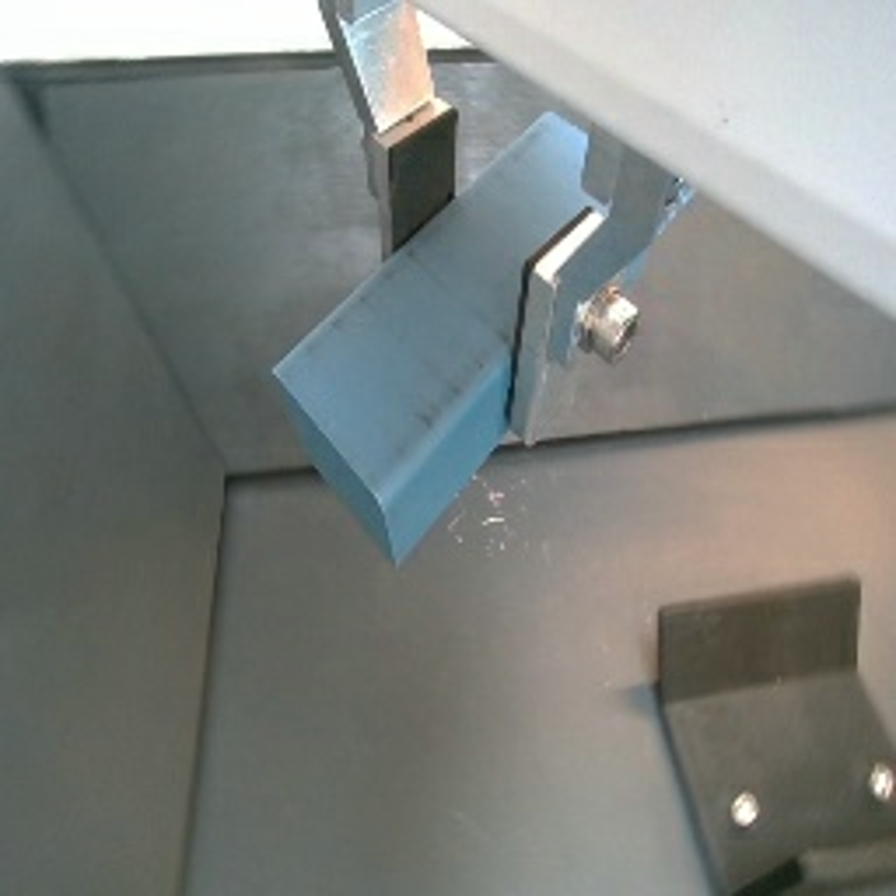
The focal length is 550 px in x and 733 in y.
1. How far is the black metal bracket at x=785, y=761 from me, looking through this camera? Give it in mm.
Around 284 mm.
